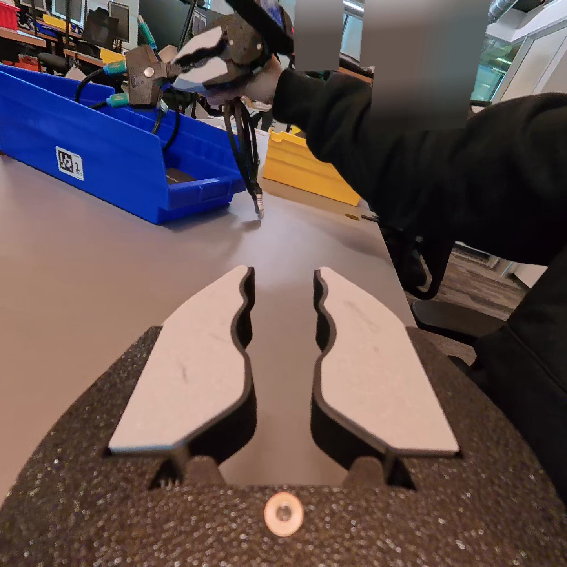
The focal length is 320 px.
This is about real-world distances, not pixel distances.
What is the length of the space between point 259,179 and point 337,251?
1.233 ft

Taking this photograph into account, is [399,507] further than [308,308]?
No

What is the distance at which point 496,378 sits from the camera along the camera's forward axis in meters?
0.316

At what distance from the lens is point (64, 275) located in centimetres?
26.7

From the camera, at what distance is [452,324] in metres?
0.480

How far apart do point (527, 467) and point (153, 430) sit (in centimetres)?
7.3

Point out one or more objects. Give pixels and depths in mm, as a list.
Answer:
- yellow bin [301, 169]: 813 mm
- grey table [32, 287]: 244 mm
- blue bin [105, 149]: 390 mm

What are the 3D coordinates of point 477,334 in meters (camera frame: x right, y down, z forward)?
(0.297, 0.078, 0.475)

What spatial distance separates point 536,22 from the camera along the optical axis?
3.780 meters

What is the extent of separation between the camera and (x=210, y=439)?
0.211 feet

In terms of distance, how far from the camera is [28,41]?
171.1 centimetres

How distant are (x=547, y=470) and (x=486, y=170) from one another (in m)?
0.304

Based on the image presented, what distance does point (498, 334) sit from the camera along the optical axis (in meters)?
0.340

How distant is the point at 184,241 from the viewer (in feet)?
1.257

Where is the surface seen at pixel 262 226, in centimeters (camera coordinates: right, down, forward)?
(-3.1, -8.8, 50.4)

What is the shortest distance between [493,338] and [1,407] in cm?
41.8
